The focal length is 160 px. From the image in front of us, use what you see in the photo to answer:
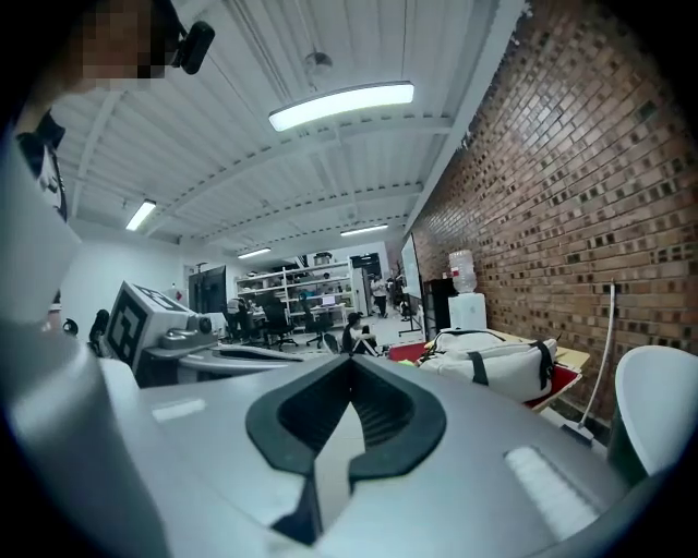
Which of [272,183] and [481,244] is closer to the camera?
[481,244]

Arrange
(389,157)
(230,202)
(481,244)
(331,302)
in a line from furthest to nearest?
(331,302), (230,202), (389,157), (481,244)

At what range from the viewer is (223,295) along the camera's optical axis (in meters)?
2.037

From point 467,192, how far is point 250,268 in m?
5.498

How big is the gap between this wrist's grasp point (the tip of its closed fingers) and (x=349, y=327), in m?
2.359

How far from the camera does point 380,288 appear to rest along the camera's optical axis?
15.366 feet

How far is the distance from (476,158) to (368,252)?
3672 millimetres

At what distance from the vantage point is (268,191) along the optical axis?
245.6 centimetres

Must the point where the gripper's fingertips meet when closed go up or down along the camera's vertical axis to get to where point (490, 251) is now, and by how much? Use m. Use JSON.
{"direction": "up", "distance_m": 0.270}

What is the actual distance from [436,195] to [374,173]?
1.072 meters

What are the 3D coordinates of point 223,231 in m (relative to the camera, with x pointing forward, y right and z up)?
(3.296, -3.090, 1.002)

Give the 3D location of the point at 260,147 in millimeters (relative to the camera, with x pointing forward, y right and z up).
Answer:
(1584, -1135, 1553)

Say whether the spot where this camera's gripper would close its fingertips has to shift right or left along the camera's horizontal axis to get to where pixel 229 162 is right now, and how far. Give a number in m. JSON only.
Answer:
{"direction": "left", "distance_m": 1.619}

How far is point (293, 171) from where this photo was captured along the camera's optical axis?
2.152 m

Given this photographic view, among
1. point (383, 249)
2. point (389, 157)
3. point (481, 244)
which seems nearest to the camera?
point (481, 244)

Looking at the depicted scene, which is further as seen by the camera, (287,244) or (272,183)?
(287,244)

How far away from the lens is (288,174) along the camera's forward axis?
86.21 inches

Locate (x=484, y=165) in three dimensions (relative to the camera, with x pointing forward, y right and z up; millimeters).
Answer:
(1097, 1209, 990)

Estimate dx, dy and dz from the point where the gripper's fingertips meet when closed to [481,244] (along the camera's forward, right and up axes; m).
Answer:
(1.344, 1.354, 0.353)

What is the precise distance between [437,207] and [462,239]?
0.782 metres

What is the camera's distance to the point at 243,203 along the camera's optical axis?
258.1 centimetres

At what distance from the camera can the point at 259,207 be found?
2846mm

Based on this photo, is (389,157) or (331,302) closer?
(389,157)

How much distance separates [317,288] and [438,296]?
319.7 cm

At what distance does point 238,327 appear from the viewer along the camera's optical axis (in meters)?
3.072

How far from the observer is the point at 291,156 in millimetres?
1639

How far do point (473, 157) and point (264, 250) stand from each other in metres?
4.730
